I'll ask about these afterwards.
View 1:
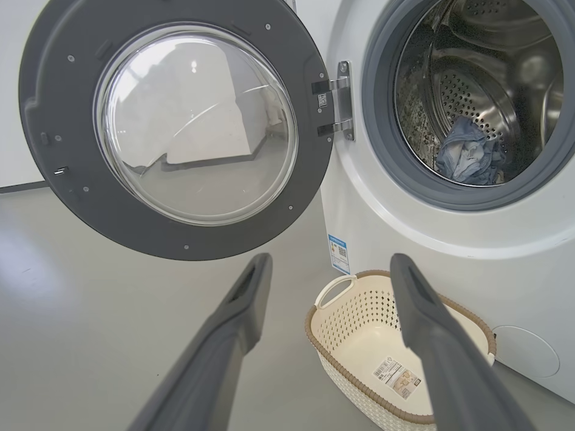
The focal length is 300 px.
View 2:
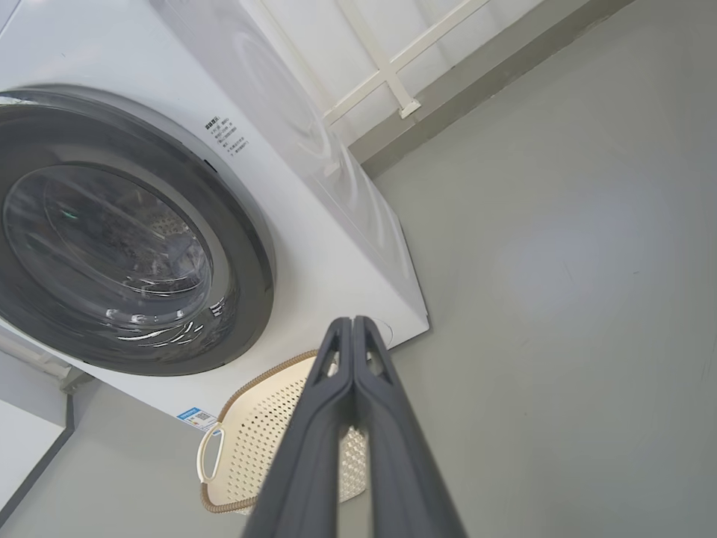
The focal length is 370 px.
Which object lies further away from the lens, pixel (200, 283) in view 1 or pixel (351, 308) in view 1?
pixel (200, 283) in view 1
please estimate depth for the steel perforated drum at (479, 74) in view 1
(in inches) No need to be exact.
The steel perforated drum at (479, 74) in view 1 sits about 23 inches away.
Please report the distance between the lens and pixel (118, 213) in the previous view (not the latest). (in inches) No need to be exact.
Close to 18 inches.
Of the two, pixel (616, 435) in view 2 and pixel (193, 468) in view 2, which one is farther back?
Pixel (193, 468) in view 2 is deeper.
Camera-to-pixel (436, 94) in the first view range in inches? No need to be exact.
I'd estimate 24 inches.
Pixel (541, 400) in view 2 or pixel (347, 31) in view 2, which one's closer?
Pixel (541, 400) in view 2 is nearer.
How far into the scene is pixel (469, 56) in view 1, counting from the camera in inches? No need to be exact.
That's 23 inches.
